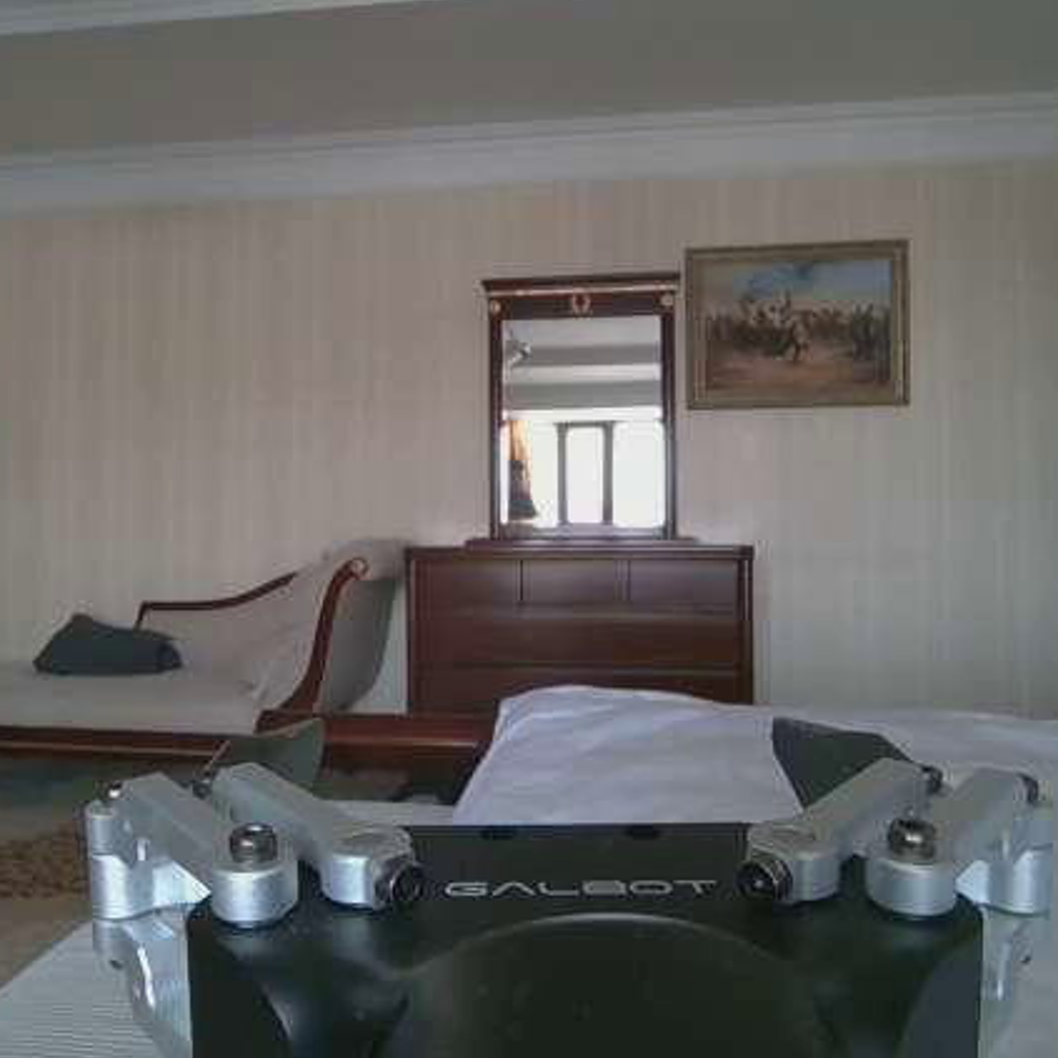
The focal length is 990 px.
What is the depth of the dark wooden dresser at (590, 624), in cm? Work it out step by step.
Physical size ≈ 109.0 cm
Endpoints: (410, 628), (752, 622)
Size in pixels = √((752 - 410)² + (628 - 622)²) = 342 px
Distance from the camera = focal length × physical size / size in pixels = 990 × 109.0 / 342 = 315.5 cm
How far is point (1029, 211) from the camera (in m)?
3.379
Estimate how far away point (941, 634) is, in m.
3.393
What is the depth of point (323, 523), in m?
3.703
